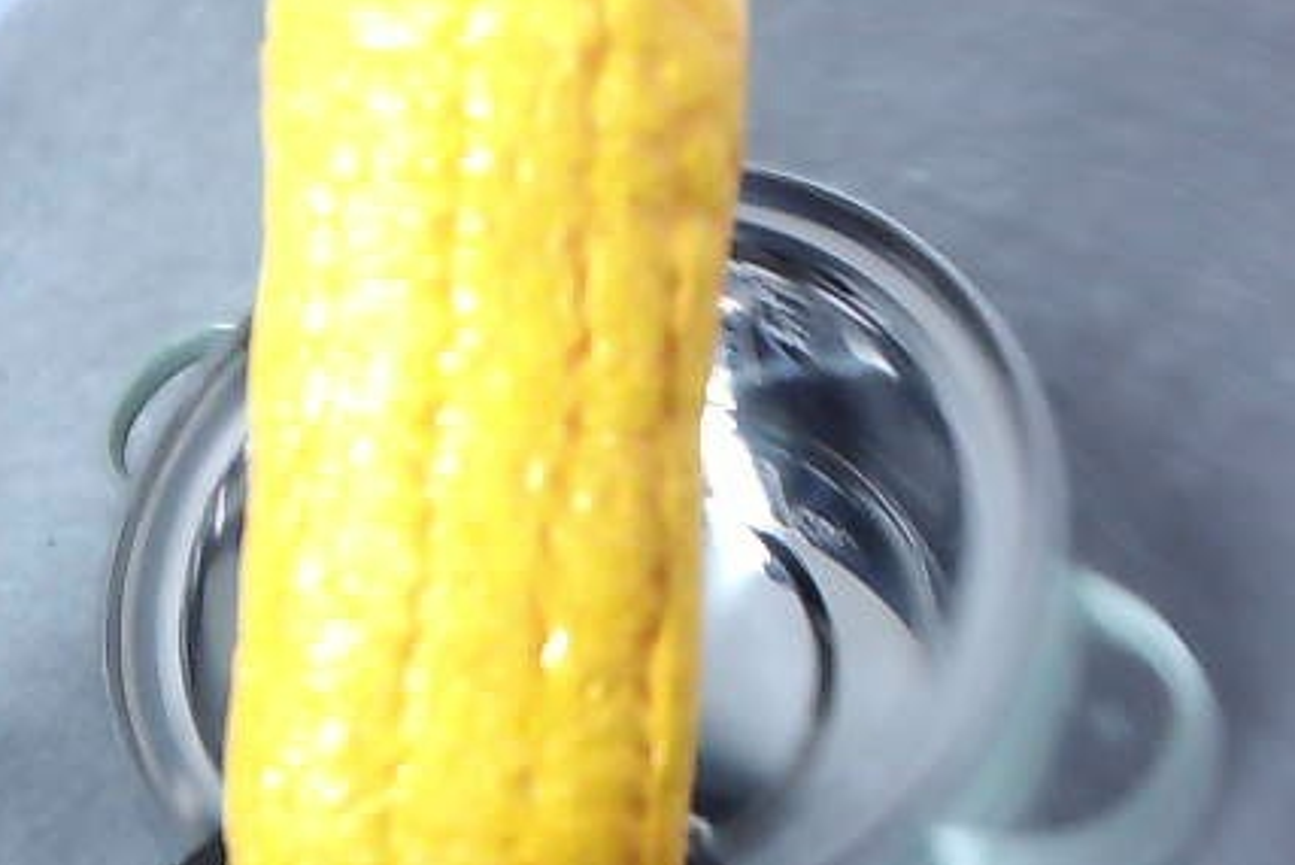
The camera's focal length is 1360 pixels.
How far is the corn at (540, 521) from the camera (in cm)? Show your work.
Physical size ≈ 3.3 cm
Edges: (247, 506), (701, 530)
Apparent size = √((701 - 247)² + (530 - 506)²) = 455 px
Distance = focal length · physical size / apparent size = 1360 · 3.3 / 455 = 9.9 cm
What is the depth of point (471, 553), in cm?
9.3
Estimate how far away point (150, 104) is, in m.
0.695
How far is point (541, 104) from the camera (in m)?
0.093
